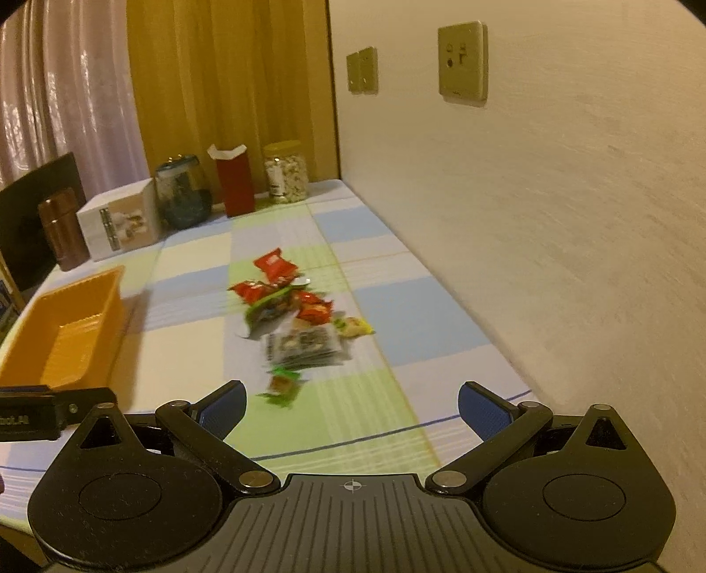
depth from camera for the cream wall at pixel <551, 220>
22.6 centimeters
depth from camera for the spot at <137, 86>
54.4 centimeters
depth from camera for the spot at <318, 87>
69.6 centimeters
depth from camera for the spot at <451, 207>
37.9 centimeters
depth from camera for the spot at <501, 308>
32.8 centimeters
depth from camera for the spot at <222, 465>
6.0 centimeters
